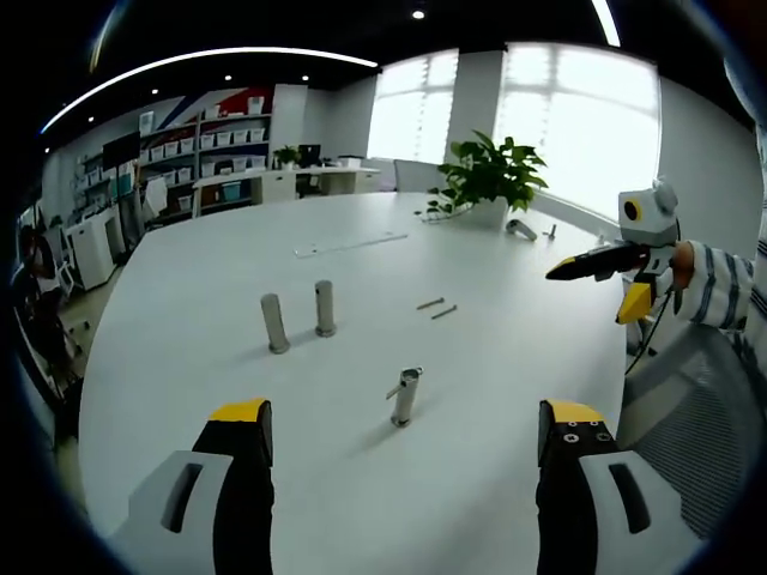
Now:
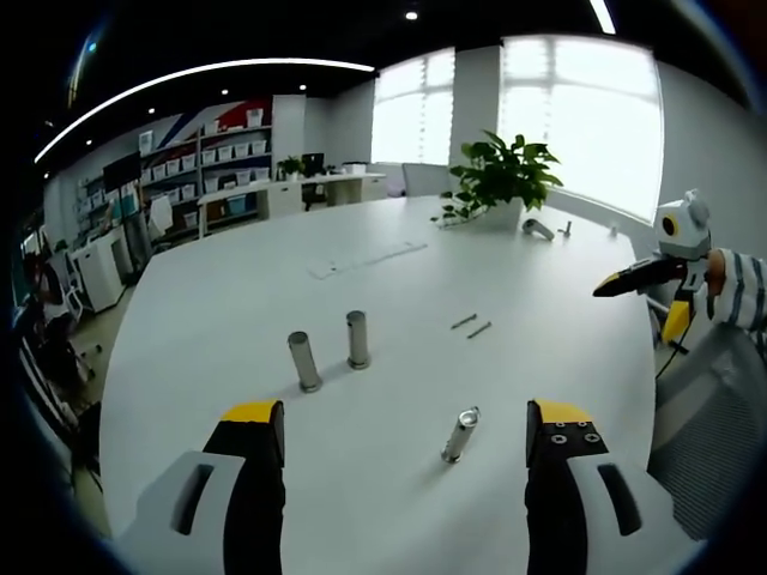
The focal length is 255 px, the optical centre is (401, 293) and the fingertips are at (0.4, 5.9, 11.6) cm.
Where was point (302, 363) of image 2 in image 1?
[272, 326]
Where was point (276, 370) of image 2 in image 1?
[249, 334]
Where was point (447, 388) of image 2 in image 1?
[403, 359]
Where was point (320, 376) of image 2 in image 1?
[288, 340]
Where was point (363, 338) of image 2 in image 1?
[330, 306]
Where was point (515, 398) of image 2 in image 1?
[471, 375]
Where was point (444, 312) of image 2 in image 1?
[413, 294]
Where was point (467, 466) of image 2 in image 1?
[417, 432]
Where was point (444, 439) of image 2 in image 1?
[395, 404]
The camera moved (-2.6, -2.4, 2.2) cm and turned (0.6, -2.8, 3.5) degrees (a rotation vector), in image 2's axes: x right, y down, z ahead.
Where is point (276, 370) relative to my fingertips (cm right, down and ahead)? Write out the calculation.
In image 1: (249, 334)
Lens distortion: too large to triangulate
Depth ≈ 25.3 cm
Right of the camera ≈ -14.1 cm
Down from the camera ≈ 8.7 cm
From the fingertips = (right, down, depth) - fingertips = (-14.1, 8.7, 25.3) - (0.4, 5.9, 11.6) = (-14.5, 2.8, 13.7) cm
Between the fingers? no
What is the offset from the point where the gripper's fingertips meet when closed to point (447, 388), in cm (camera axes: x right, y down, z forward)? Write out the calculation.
In image 1: (403, 359)
Lens distortion: too large to triangulate
Depth ≈ 24.9 cm
Right of the camera ≈ 4.8 cm
Down from the camera ≈ 9.9 cm
From the fingertips = (right, down, depth) - fingertips = (4.8, 9.9, 24.9) - (0.4, 5.9, 11.6) = (4.4, 4.0, 13.3) cm
Between the fingers? no
